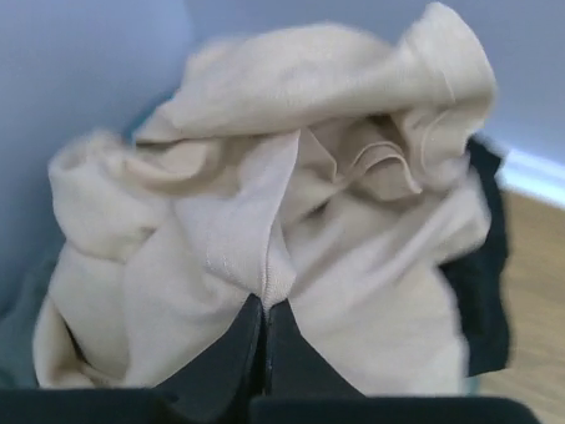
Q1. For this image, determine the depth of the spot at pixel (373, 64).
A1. About 6.6 inches from the camera.

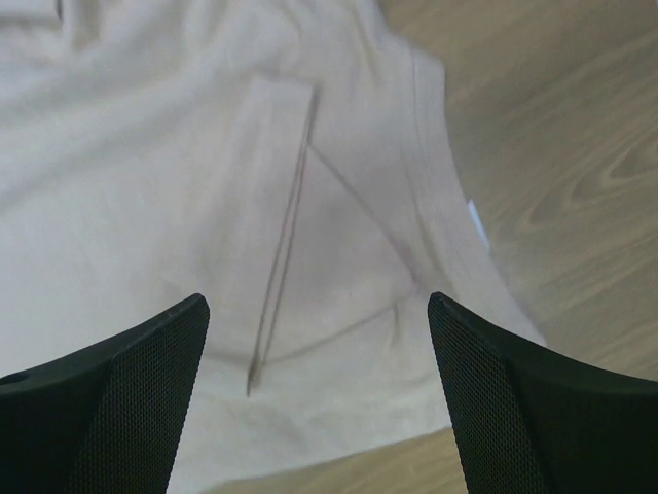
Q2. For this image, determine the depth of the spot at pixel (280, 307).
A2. About 9.6 inches from the camera.

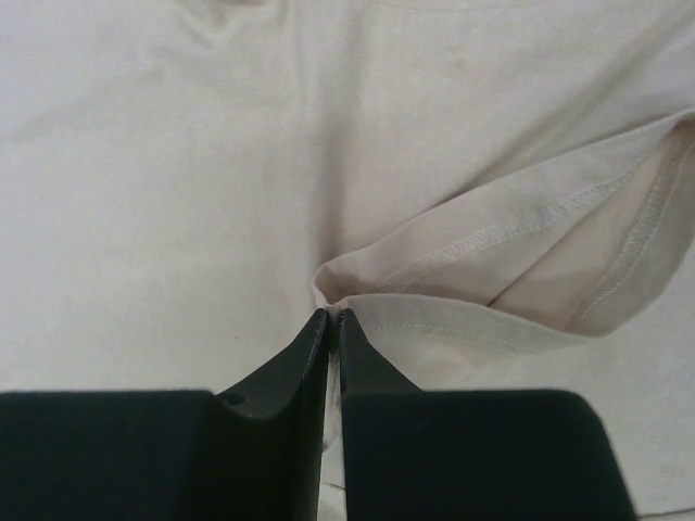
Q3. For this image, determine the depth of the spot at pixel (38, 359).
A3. About 8.7 inches from the camera.

